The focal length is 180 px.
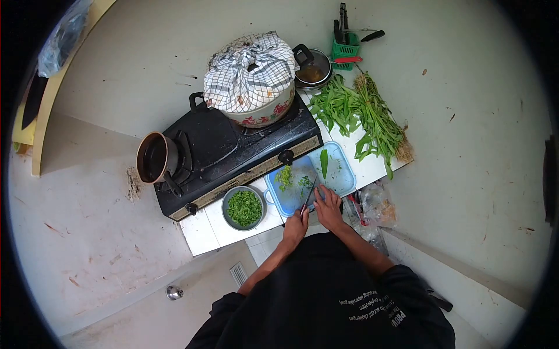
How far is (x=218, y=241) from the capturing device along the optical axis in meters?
0.712

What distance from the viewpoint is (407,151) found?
1.907 ft

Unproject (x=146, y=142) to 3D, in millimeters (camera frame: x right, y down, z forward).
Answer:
(-551, -155, 550)

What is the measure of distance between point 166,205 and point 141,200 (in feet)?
0.385

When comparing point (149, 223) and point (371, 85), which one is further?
point (371, 85)

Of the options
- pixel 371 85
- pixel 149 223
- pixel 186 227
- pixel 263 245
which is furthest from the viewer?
pixel 263 245

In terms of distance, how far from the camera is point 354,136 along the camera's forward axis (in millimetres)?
658

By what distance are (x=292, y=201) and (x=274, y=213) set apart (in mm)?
94

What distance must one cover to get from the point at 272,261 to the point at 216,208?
0.355 meters

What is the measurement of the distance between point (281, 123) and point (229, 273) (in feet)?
3.330

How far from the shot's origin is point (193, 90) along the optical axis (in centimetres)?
58.1

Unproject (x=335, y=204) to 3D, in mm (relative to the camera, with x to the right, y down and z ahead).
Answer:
(177, 79, 591)

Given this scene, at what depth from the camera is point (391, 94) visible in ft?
1.857

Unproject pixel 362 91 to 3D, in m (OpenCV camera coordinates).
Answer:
(0.319, -0.362, 0.605)

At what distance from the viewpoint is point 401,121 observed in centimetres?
58.3

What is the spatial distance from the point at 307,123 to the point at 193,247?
732mm

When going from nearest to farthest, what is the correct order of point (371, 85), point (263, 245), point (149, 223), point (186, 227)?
point (149, 223) < point (371, 85) < point (186, 227) < point (263, 245)

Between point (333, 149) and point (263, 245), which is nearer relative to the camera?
point (333, 149)

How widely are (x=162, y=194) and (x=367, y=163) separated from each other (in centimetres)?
84.8

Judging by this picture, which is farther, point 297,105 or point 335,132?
point 335,132

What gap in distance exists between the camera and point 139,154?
0.534 metres

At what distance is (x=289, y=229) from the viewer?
0.556 metres

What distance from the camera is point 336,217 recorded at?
1.870 ft
